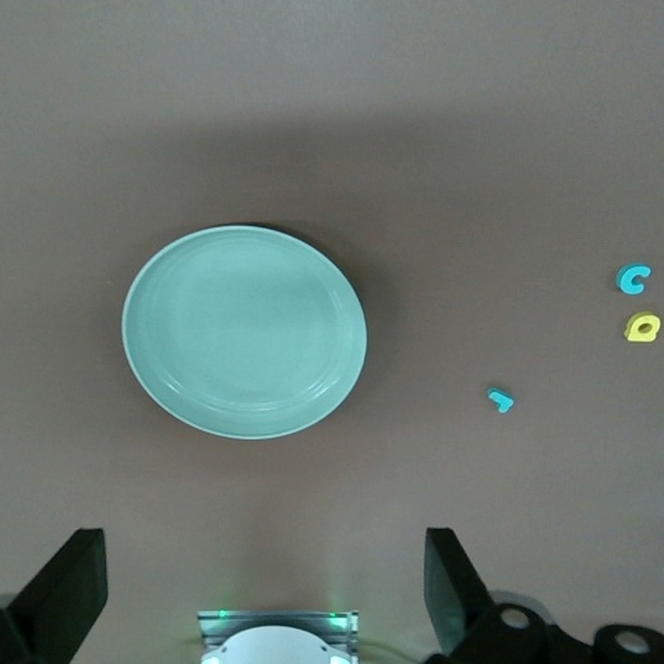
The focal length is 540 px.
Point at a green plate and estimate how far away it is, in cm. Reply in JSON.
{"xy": [246, 322], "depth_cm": 45.5}
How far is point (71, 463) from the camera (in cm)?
53.7
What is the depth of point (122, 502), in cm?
56.2
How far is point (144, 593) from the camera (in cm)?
63.5
